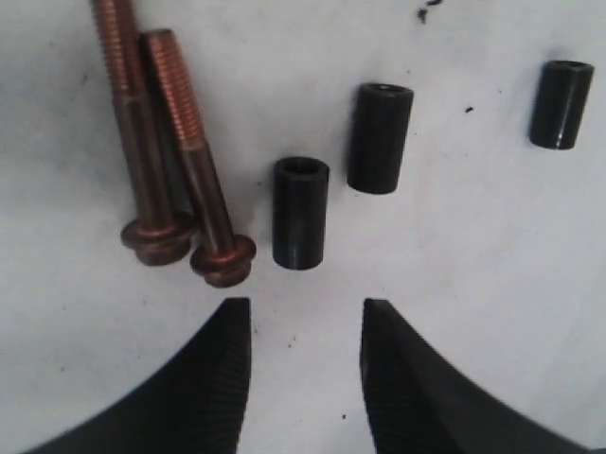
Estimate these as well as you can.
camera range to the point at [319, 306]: 0.18 m
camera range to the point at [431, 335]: 0.23 m
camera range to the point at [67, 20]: 0.11 m
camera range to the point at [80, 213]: 0.12 m
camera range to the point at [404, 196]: 0.18 m
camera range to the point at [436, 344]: 0.23 m
